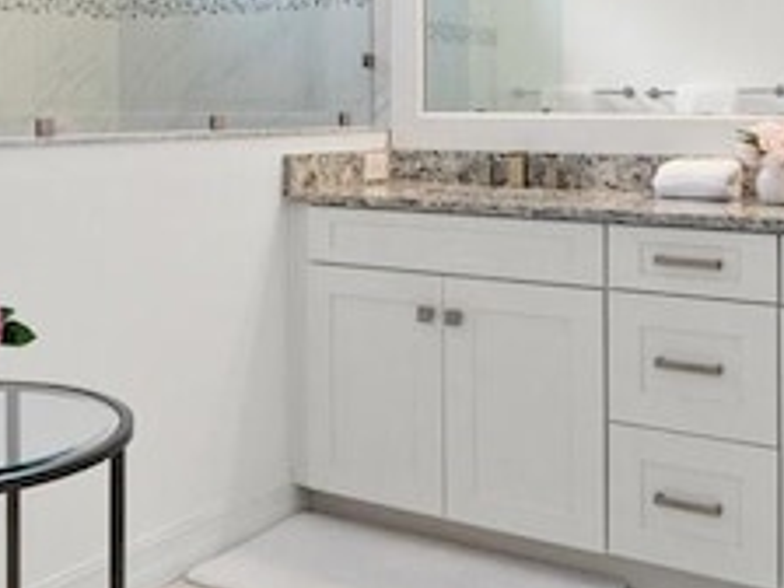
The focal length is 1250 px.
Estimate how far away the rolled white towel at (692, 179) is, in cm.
282.0
